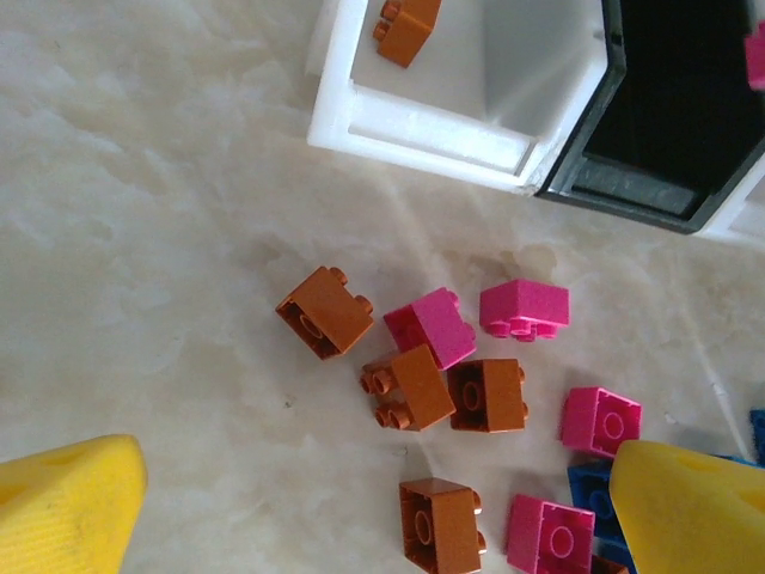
Which horizontal direction in the camera image points from the orange-brown brick @ x=484, y=388 toward the orange-brown lego @ x=328, y=317: right or left?

left

If the picture were reflected across its vertical centre line, is the orange-brown lego @ x=328, y=317 then to the right or left of the orange-brown brick @ x=484, y=388?

right

